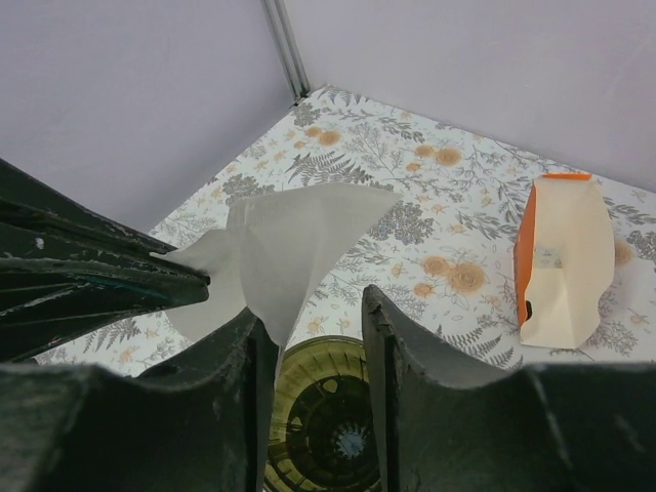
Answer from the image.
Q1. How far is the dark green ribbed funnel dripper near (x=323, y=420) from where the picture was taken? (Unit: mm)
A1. 306mm

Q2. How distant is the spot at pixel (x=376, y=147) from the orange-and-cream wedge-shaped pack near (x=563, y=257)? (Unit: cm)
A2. 34.0cm

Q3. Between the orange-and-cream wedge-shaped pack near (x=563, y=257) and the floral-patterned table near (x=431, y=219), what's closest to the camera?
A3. the orange-and-cream wedge-shaped pack

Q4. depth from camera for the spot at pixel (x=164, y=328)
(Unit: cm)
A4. 56.7cm

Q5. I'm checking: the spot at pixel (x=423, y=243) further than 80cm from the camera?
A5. no

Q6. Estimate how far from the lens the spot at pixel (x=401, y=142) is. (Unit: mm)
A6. 673mm

